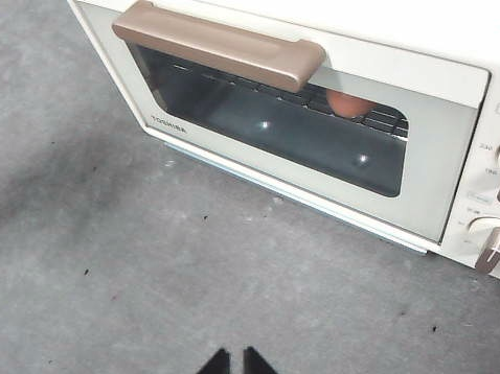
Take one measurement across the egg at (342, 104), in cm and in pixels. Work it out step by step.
Real size ~ 2.5 cm
Edges: (328, 100), (367, 112)
Apparent size = sqrt((367 - 328)**2 + (112 - 100)**2) = 41 px
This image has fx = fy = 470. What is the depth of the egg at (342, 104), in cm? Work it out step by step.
Depth = focal length * real size / apparent size = 470 * 2.5 / 41 = 28.7 cm
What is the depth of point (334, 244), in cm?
40.1
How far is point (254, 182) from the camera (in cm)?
43.6
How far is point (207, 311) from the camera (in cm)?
39.8
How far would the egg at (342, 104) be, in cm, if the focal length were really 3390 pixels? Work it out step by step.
Depth = focal length * real size / apparent size = 3390 * 2.5 / 41 = 206.7 cm
